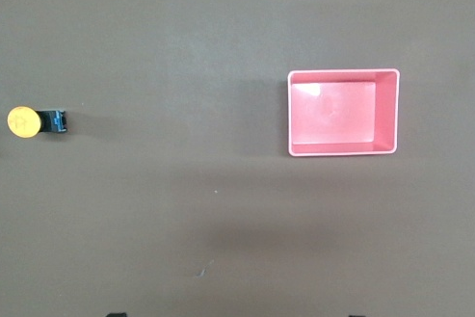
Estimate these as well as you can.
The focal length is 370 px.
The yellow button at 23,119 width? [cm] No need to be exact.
About 4 centimetres
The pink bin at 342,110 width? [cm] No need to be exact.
About 15 centimetres
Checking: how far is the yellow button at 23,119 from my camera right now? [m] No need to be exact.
About 0.46 metres
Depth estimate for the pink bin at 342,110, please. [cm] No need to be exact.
About 55 centimetres
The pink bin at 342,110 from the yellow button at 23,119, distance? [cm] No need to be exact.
About 43 centimetres
